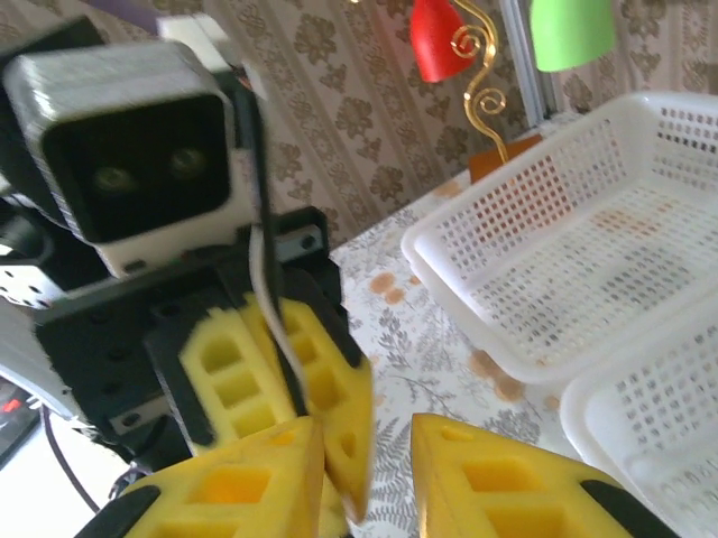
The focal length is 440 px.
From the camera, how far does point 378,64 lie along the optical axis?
70.3 centimetres

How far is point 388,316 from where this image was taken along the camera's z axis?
0.58m

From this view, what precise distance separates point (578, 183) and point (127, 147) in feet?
1.80

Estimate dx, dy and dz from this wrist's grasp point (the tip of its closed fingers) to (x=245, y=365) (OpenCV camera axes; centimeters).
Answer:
(-3.2, -1.0, 2.3)

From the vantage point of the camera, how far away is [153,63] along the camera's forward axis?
0.10m

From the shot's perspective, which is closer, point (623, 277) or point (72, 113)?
point (72, 113)

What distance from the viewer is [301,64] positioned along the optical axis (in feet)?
2.20

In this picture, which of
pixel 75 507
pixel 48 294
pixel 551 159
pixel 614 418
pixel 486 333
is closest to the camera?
pixel 48 294

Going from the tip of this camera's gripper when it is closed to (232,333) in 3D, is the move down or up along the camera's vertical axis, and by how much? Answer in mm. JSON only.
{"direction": "up", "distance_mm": 18}

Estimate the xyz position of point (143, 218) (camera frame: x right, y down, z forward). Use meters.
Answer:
(-0.059, -0.014, 0.117)

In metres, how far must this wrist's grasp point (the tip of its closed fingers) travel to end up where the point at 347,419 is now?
0.02

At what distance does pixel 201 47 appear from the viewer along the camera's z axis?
124mm

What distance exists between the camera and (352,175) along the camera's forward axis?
2.576ft

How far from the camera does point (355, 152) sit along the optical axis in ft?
2.51

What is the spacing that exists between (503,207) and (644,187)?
0.589 feet

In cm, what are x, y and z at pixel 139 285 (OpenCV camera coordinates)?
(-6.7, 0.5, 13.0)

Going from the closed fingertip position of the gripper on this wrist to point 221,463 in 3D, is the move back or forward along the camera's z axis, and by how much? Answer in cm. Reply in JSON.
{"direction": "back", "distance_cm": 2.3}

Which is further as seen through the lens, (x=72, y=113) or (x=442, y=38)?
(x=442, y=38)

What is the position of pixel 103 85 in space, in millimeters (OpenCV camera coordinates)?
(-55, -39, 91)

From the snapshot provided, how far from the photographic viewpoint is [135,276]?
136 mm

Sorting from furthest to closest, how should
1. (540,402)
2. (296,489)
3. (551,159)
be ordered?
1. (551,159)
2. (540,402)
3. (296,489)

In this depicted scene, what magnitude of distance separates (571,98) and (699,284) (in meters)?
0.55

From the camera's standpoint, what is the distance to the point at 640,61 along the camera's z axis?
1.906ft

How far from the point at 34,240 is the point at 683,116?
1.934 ft

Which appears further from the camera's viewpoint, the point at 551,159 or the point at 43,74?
the point at 551,159

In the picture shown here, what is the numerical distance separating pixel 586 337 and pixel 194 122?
1.406ft

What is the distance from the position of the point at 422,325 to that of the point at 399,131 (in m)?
0.39
